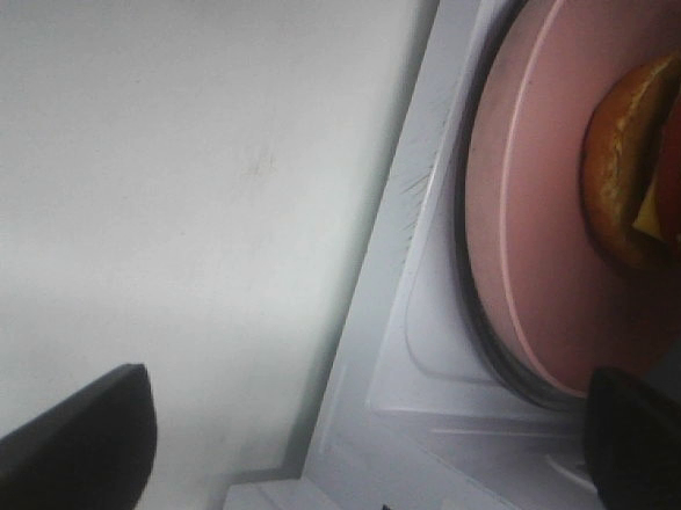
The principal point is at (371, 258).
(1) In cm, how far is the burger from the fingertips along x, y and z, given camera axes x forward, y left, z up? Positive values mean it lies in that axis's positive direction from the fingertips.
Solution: 13.1, -12.5, 6.5
